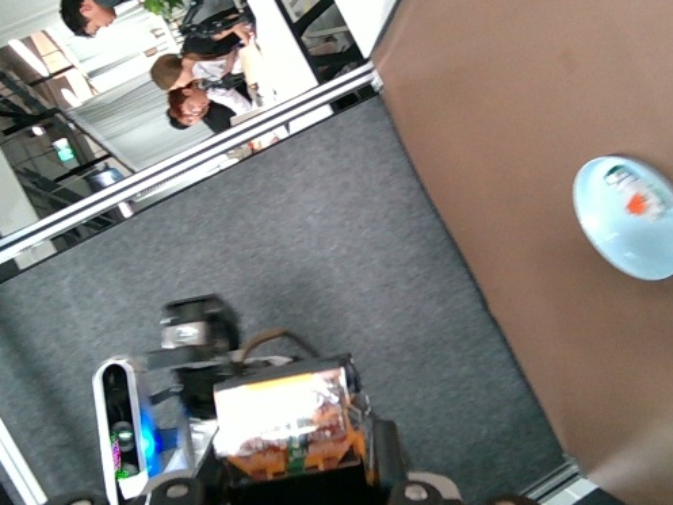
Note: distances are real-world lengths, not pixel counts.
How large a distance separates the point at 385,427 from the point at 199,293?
124.9 centimetres

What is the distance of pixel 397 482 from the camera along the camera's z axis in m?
0.120

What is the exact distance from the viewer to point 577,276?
2.997ft

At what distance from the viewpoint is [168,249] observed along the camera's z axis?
1.334 m

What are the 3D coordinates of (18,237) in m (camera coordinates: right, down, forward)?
(-0.722, -0.034, 1.197)

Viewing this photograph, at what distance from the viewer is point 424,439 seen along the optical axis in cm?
139.7

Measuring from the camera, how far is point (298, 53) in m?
2.000

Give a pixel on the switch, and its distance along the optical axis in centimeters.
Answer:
(287,435), 13.0 centimeters

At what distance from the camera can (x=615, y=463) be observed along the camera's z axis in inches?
44.22

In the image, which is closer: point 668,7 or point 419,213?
point 668,7

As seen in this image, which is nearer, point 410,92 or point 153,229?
point 410,92

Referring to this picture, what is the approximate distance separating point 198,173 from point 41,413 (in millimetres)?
718

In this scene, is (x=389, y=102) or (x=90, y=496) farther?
(x=389, y=102)

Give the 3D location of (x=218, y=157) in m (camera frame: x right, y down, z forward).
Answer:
(-0.296, -0.239, 1.332)

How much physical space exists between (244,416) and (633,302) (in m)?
0.829

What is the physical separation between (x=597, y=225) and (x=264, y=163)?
85.0 cm

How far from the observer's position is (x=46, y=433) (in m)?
1.309

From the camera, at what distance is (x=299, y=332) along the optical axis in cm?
136.7
